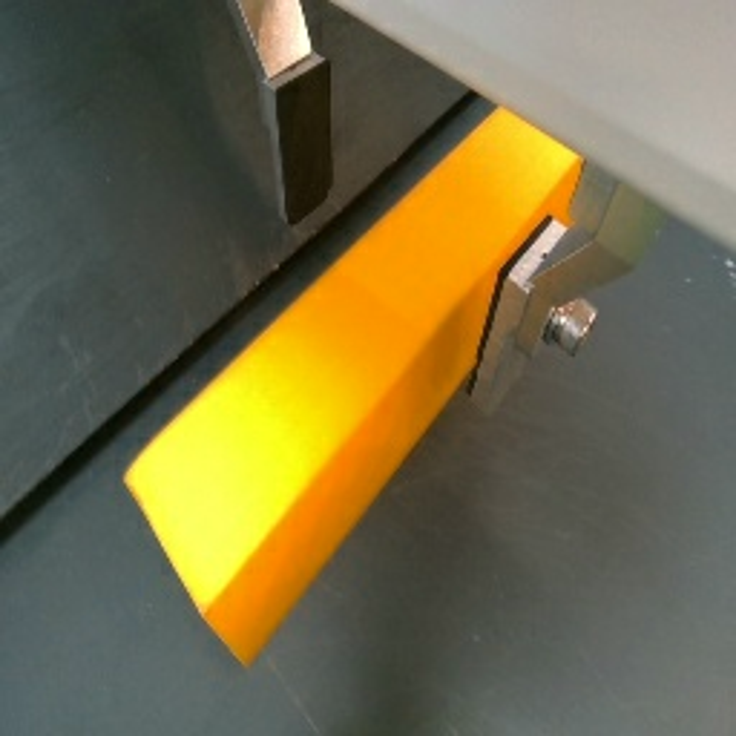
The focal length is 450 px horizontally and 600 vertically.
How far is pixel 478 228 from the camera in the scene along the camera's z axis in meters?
0.146

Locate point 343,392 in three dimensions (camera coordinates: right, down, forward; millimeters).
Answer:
(-4, 4, 118)

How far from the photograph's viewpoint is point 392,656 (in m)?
0.121

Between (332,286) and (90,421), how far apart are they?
0.293ft

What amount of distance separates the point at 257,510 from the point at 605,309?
0.477ft

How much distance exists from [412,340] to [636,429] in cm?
8.4

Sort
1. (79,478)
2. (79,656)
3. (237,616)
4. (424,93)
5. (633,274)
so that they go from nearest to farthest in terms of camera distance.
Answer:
(237,616) < (79,656) < (79,478) < (633,274) < (424,93)

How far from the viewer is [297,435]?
0.113 metres

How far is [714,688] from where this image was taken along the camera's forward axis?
113mm

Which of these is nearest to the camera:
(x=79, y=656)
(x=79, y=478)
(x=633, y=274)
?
(x=79, y=656)

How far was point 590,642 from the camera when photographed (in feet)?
0.393

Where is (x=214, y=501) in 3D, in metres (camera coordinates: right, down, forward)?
(-0.034, 0.023, 0.105)

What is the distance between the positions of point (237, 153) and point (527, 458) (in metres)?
0.137

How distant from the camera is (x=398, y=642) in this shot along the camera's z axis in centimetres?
12.3

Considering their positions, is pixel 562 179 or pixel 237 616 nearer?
pixel 237 616

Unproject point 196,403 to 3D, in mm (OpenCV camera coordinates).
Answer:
(-43, 6, 119)

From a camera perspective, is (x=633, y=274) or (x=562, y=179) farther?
(x=633, y=274)

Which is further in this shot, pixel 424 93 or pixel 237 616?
pixel 424 93

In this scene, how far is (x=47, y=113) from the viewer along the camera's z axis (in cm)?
14.5

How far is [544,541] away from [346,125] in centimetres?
15.3

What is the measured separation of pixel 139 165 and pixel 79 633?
0.380 ft

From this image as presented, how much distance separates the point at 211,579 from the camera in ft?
0.317

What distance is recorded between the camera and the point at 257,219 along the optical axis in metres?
0.180
